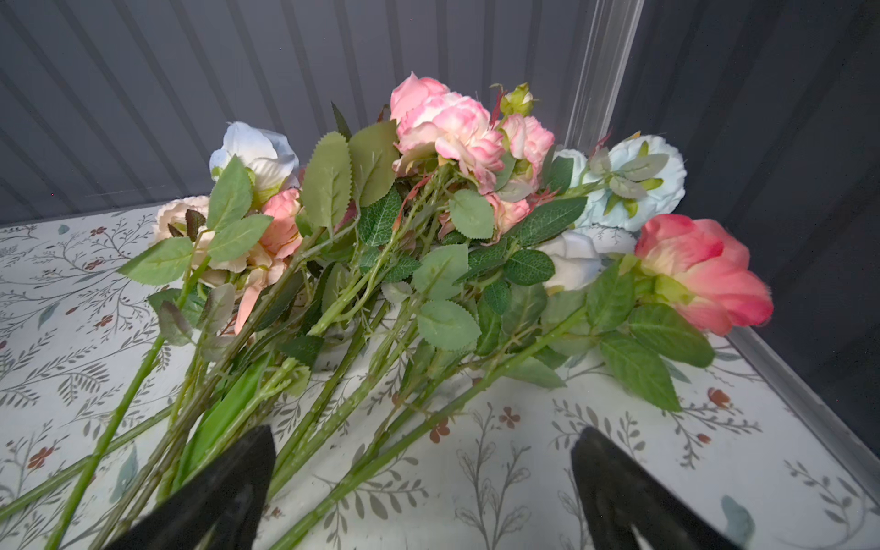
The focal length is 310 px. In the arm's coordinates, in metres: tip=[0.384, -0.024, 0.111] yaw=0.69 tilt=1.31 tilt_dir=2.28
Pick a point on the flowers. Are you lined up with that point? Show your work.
Flowers: at (429, 248)
Where the gripper would land if lowered vertically: (435, 523)
Gap right in the picture ≈ 0.004 m
Gap up in the picture ≈ 0.143 m
Picture right, in the arm's axes = (cos(yaw), sin(yaw)) = (cos(0.69), sin(0.69)) = (0.771, 0.637)
Picture up, in the arm's axes = (-sin(yaw), cos(yaw)) = (-0.637, 0.771)
Move = gap right × picture right + gap up × picture up = 0.004 × (0.771, 0.637) + 0.143 × (-0.637, 0.771) = (-0.088, 0.113) m
Goal = tip + move = (0.384, -0.024) + (-0.088, 0.113) = (0.296, 0.089) m
Distance to move = √((-0.088)² + 0.113²) = 0.143 m
Lined up (within 0.02 m)? 0.143 ≥ 0.02, so no
